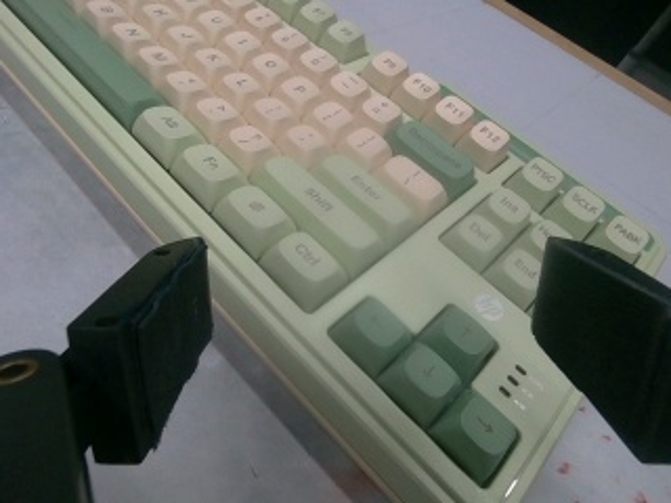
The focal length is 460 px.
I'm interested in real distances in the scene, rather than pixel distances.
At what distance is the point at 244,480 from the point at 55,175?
0.128m

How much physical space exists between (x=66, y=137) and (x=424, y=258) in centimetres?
14.4

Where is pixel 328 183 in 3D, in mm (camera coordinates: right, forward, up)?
(-2, 162, 24)

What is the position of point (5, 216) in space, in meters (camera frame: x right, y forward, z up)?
(-0.110, 0.152, 0.012)

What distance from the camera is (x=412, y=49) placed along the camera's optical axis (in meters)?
0.311

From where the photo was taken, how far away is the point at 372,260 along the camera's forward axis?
0.487 ft

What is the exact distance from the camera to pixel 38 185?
163mm

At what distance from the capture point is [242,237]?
0.143 metres

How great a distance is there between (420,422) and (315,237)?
64mm

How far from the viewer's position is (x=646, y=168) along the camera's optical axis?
29.2 cm

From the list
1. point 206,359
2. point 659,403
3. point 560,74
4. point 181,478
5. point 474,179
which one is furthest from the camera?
point 560,74

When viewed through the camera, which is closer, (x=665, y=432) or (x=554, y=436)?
(x=665, y=432)

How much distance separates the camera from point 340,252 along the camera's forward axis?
0.144m

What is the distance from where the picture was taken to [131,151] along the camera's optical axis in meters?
0.156

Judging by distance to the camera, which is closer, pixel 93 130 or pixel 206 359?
pixel 206 359

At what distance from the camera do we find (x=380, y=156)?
17.4 centimetres

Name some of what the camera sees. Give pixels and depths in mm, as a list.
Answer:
- keyboard (313,158): 167 mm

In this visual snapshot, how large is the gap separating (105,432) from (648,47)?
171.6cm
